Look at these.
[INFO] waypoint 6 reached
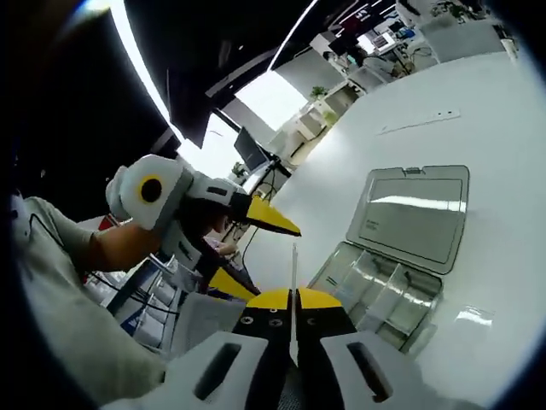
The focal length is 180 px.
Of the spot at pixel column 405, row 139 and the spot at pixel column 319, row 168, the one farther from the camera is the spot at pixel column 319, row 168.
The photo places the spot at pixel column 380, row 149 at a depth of 42 centimeters.
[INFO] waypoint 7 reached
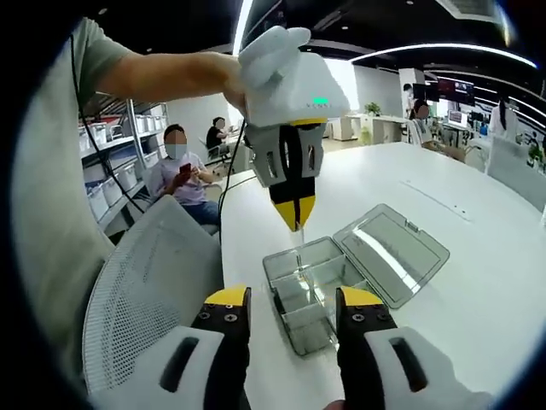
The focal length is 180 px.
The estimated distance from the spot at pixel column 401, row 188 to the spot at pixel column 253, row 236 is 46 centimeters.
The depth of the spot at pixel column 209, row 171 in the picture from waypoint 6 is 363 centimeters.
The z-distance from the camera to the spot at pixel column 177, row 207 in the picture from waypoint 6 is 17 centimeters.
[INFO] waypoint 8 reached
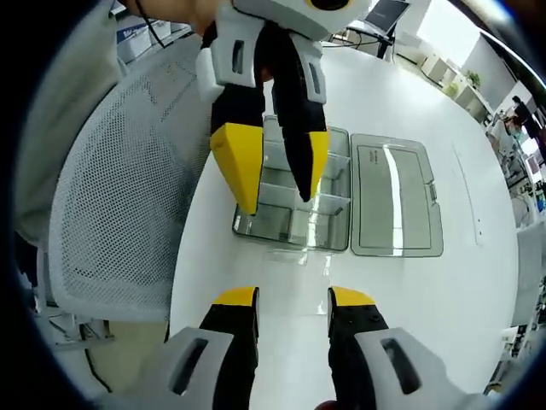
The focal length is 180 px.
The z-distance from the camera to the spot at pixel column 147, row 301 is 14 centimeters.
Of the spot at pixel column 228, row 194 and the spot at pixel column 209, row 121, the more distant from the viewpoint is the spot at pixel column 209, row 121.
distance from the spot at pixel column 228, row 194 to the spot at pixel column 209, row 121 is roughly 16 centimeters
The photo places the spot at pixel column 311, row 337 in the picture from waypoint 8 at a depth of 17 centimeters.
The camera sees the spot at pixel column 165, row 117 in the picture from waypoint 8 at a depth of 20 centimeters.
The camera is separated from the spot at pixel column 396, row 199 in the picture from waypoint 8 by 19 centimeters.
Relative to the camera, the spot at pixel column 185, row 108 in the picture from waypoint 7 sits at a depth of 301 centimeters.
